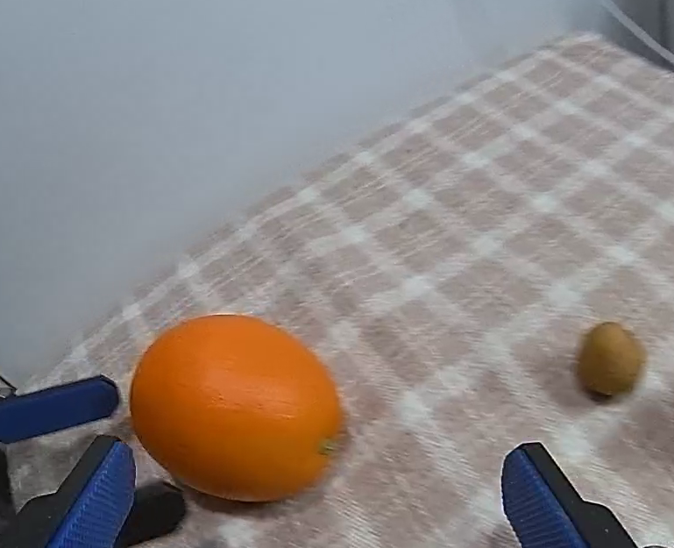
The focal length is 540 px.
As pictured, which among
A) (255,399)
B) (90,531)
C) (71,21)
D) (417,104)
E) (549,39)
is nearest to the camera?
(90,531)

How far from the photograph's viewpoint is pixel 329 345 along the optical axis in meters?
0.227

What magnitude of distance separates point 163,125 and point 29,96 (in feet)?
0.242

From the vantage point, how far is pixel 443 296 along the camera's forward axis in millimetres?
228

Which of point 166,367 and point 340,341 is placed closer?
point 166,367

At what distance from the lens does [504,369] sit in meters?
0.195

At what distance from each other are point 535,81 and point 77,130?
0.276m

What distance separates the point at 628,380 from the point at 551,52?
26.4cm

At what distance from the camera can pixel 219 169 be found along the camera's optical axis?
297mm

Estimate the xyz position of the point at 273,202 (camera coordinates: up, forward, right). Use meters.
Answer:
(0.042, 0.311, -0.036)

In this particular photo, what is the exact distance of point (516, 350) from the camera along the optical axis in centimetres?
19.9

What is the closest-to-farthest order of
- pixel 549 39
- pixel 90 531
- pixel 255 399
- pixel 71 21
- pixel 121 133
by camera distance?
1. pixel 90 531
2. pixel 255 399
3. pixel 71 21
4. pixel 121 133
5. pixel 549 39

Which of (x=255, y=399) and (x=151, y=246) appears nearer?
(x=255, y=399)

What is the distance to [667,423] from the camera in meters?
0.162

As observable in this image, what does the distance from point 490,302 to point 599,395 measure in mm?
61

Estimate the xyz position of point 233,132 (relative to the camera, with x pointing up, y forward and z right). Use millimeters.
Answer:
(79, 290, -57)

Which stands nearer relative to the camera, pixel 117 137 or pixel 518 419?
pixel 518 419

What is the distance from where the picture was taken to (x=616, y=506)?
0.148 m

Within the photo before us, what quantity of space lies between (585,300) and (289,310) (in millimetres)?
131

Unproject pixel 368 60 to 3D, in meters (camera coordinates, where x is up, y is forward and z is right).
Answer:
(0.127, 0.304, 0.019)

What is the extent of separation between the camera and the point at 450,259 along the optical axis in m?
0.242

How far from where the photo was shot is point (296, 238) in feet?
0.914

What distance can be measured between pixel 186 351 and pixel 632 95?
292mm
